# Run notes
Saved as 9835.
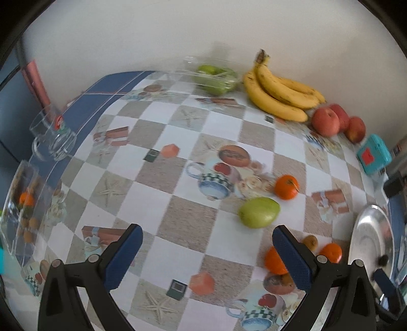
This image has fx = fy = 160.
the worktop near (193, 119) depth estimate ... 28 centimeters
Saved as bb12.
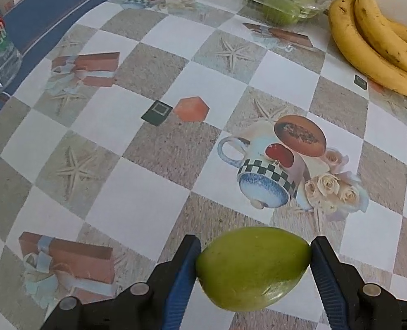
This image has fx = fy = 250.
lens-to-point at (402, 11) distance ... 26 centimeters
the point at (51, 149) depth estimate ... 21 centimeters
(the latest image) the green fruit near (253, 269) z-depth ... 9 centimeters
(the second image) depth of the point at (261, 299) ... 9 centimeters
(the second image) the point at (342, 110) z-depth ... 24 centimeters
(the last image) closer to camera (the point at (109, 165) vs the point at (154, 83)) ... the point at (109, 165)
